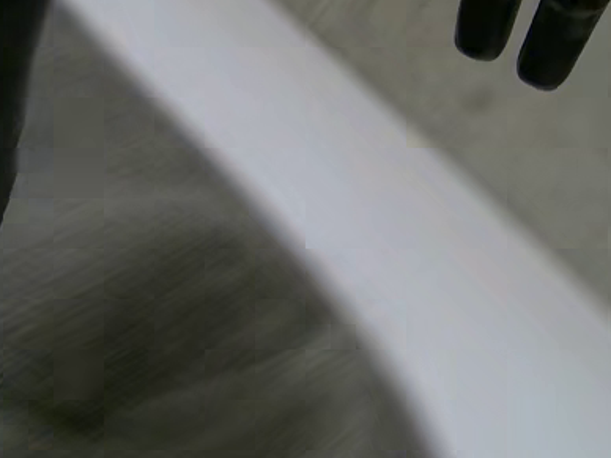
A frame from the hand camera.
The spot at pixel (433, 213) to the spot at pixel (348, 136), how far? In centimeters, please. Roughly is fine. About 10 centimeters
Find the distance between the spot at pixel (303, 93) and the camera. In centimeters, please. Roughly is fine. About 58 centimeters
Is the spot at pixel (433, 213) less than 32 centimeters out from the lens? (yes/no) No
